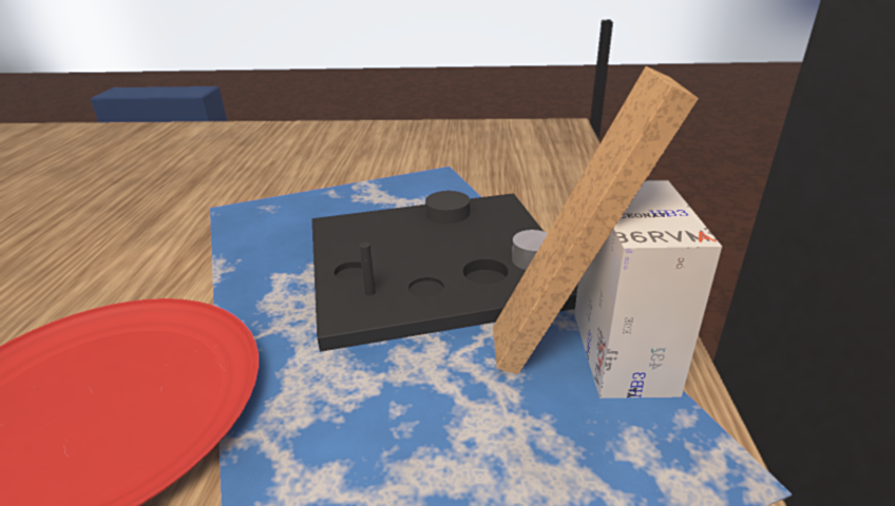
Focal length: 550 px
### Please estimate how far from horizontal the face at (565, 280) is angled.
90 deg

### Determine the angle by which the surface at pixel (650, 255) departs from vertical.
0 deg

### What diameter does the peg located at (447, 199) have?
45 millimetres

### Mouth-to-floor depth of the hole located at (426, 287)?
4 millimetres

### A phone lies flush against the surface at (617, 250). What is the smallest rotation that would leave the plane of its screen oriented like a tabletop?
90 deg

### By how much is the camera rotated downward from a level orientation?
31 deg

